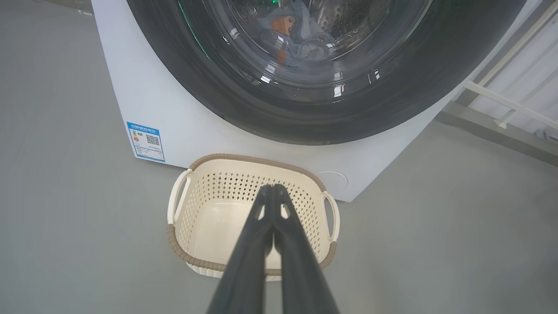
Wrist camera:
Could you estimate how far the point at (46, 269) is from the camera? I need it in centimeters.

32.2 centimeters.

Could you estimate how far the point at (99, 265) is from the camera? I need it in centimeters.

35.0 centimeters.

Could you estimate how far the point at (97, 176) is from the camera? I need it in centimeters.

45.0 centimeters.

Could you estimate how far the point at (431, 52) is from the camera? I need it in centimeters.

27.5 centimeters.

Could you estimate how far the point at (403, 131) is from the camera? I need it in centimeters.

40.6 centimeters.

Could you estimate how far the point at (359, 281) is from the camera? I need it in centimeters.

46.3 centimeters.

